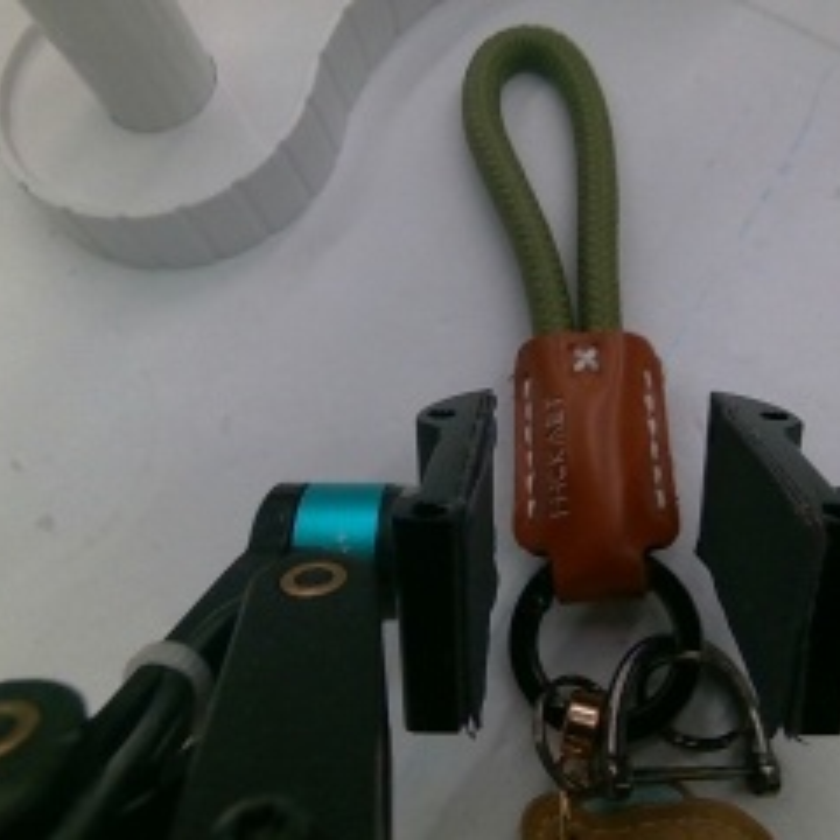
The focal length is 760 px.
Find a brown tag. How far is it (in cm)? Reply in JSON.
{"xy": [593, 491], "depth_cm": 11.0}
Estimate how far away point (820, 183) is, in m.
0.139
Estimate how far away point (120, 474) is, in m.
0.127
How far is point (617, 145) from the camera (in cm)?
14.3
